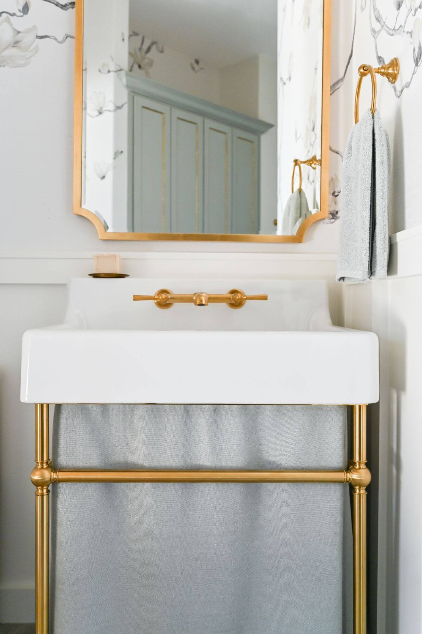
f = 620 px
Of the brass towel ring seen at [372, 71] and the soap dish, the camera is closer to the brass towel ring.
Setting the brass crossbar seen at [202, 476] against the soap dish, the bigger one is the brass crossbar.
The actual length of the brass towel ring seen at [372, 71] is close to 0.18 metres.
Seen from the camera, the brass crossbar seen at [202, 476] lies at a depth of 1.32 metres.
